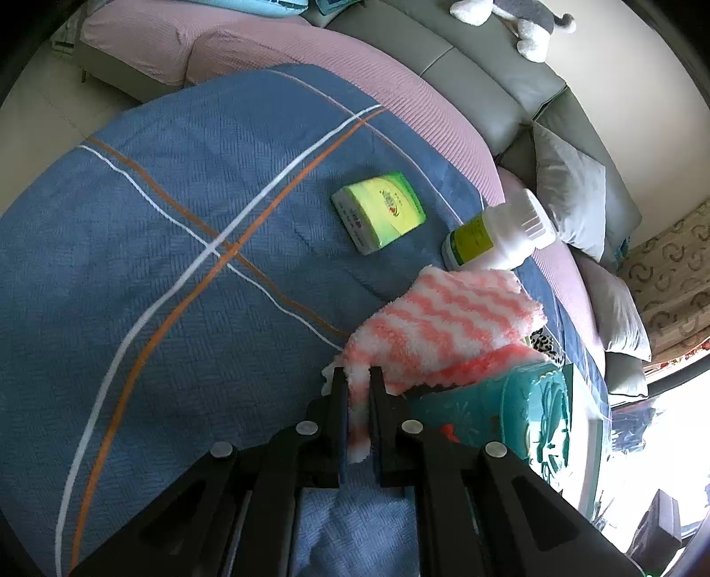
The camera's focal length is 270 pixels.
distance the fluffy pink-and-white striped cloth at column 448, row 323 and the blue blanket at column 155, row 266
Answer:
My estimate is 138 mm.
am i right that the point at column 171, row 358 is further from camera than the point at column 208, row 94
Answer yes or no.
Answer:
no
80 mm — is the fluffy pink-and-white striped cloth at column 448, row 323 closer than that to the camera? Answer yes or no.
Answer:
no
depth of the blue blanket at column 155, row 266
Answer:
The camera is 98 mm from the blue blanket at column 155, row 266.
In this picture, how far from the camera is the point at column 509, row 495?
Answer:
It's 45 mm away.
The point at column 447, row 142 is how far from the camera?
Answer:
413 mm or so.
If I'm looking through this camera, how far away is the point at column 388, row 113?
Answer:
The depth is 301 mm.
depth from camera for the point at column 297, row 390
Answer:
Depth: 119 mm.
